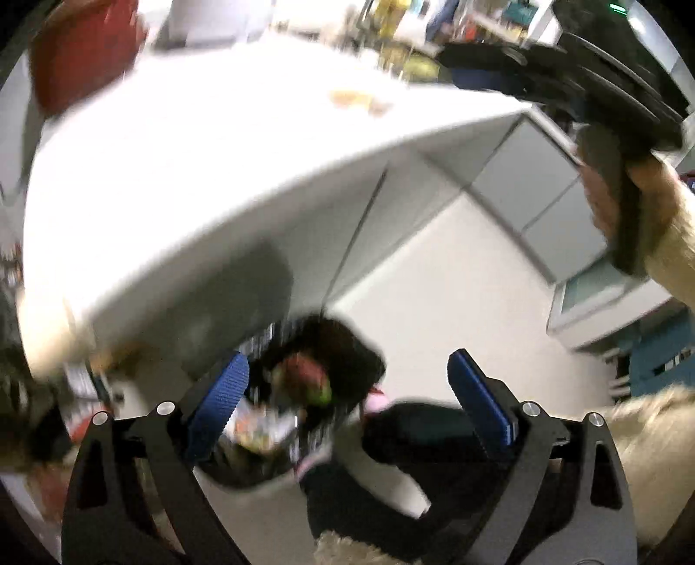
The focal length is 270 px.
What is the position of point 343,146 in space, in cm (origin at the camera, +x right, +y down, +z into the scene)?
(-0.6, -12.6, 22.5)

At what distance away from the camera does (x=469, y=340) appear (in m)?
1.067

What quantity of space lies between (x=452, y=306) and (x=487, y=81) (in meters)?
1.083

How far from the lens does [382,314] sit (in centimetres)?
101.8

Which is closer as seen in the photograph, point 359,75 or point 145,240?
point 145,240

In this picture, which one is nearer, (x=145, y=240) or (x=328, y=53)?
(x=145, y=240)

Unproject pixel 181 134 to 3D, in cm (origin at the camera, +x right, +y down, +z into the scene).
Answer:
(-13.2, -11.7, 15.6)

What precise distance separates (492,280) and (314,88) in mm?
1328

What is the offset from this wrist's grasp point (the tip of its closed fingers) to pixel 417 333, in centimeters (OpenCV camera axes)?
(26.4, 15.9, 88.7)

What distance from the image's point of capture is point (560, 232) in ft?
3.867

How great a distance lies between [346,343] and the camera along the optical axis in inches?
21.32

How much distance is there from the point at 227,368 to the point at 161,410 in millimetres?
32

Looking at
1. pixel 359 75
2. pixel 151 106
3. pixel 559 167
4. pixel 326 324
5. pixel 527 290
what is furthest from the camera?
pixel 527 290

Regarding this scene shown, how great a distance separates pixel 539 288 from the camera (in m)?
1.387

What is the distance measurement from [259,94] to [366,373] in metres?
0.495

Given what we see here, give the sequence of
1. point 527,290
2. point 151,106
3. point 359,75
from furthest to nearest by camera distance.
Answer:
1. point 527,290
2. point 359,75
3. point 151,106

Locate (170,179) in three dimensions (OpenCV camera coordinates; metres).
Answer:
(-0.114, -0.066, 0.134)

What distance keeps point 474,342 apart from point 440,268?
38.3 centimetres

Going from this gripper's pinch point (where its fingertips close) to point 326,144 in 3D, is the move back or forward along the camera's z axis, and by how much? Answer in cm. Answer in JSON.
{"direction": "forward", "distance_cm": 8.1}

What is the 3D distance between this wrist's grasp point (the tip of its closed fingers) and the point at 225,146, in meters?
0.162

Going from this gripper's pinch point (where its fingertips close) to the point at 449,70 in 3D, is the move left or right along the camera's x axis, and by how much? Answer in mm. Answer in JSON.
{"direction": "right", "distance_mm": 77}

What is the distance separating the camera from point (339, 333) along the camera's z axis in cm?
54.7

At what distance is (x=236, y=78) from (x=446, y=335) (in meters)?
1.082

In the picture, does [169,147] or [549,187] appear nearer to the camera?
[169,147]

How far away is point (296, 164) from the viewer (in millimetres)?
200

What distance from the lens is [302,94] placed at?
0.230 metres

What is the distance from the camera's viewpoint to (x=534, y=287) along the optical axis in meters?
1.379
